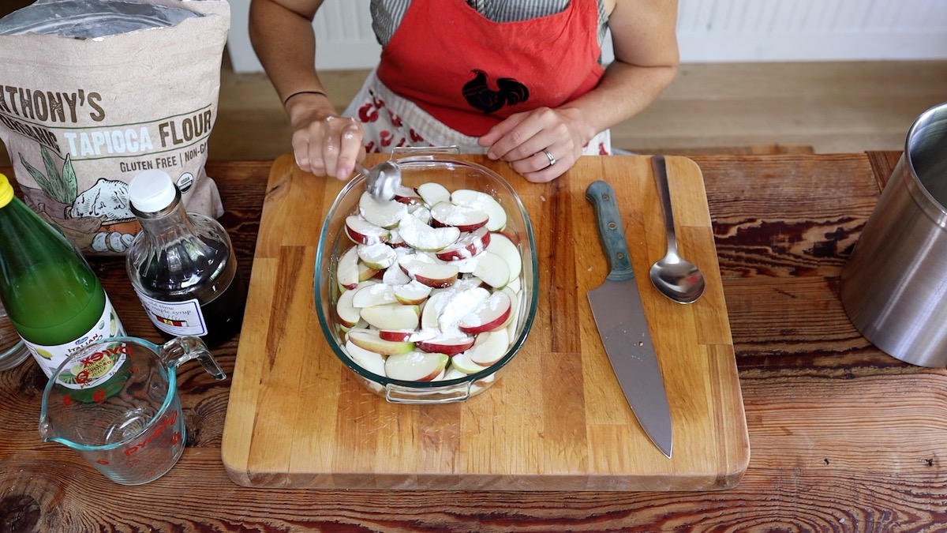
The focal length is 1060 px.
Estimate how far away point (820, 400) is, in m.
1.05
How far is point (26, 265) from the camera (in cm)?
98.0
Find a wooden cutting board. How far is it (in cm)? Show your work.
Location: (532, 394)
Endpoints: (233, 382), (729, 344)
Apparent size = √((729 - 233)² + (382 - 344)²) = 497 px
Actual size ≈ 47.9 cm
Depth = focal length · actual size / apparent size = 1060 · 47.9 / 497 = 102.2 cm
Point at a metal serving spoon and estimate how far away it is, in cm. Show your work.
Location: (673, 264)
Endpoints: (656, 155), (683, 302)
Apparent size = √((683 - 656)² + (302 - 155)²) = 149 px
Actual size ≈ 15.4 cm
Depth = focal length · actual size / apparent size = 1060 · 15.4 / 149 = 109.6 cm
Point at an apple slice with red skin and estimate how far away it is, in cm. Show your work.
Location: (416, 366)
Endpoints: (384, 368), (449, 361)
Apparent size = √((449 - 384)² + (368 - 361)²) = 65 px
Actual size ≈ 6.0 cm
Depth = focal length · actual size / apparent size = 1060 · 6.0 / 65 = 97.8 cm
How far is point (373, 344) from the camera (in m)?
0.99
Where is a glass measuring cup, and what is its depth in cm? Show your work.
Location: (123, 404)
Endpoints: (46, 440), (210, 354)
Apparent size = √((210 - 46)² + (440 - 354)²) = 185 px
Actual size ≈ 17.4 cm
Depth = focal length · actual size / apparent size = 1060 · 17.4 / 185 = 99.7 cm
